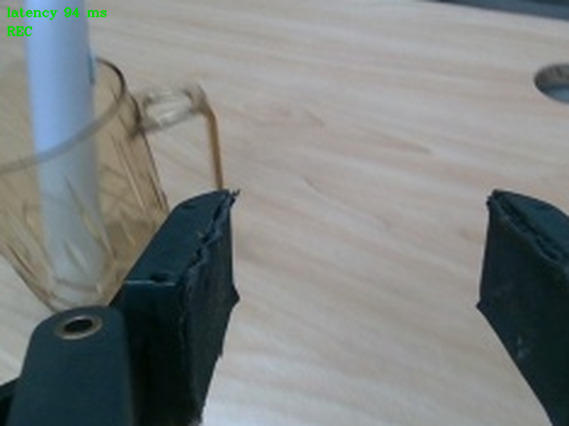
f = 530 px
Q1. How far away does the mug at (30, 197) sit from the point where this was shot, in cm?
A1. 19.9

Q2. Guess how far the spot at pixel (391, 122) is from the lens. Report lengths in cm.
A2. 33.0

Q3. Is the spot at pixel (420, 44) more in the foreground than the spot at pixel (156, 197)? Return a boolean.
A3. False

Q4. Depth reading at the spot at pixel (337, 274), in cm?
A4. 25.4

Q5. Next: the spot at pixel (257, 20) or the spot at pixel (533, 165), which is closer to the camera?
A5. spot at pixel (533, 165)

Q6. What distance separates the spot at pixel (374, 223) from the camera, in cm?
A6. 27.4

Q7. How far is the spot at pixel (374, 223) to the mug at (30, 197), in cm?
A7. 16.0

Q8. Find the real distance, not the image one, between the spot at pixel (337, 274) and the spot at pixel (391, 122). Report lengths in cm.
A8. 12.3

